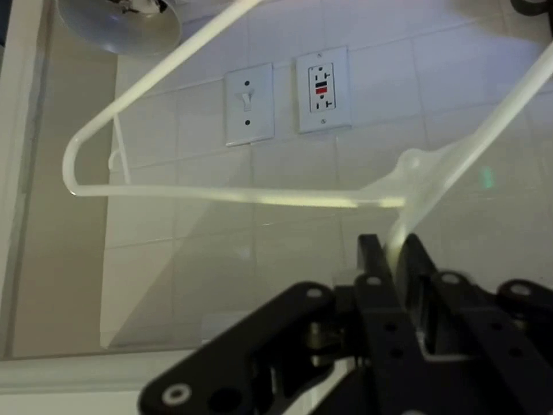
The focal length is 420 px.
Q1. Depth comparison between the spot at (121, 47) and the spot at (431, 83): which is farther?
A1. the spot at (121, 47)

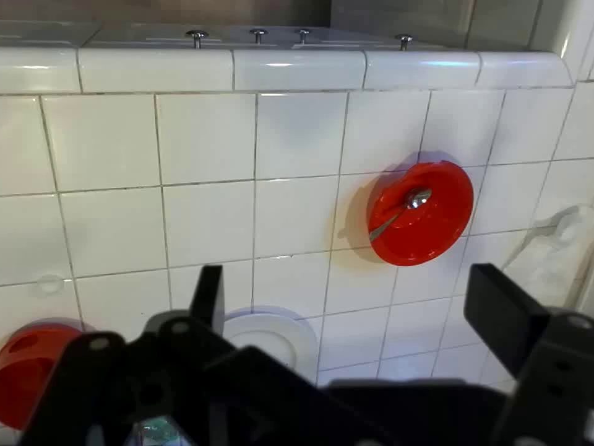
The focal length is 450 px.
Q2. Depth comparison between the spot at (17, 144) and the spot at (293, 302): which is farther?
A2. the spot at (293, 302)

